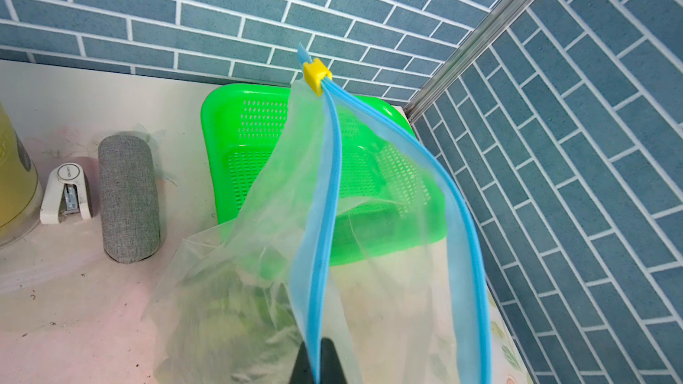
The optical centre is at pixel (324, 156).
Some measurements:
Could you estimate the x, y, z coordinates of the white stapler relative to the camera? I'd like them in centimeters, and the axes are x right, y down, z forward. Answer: -28.7, 1.7, 33.5
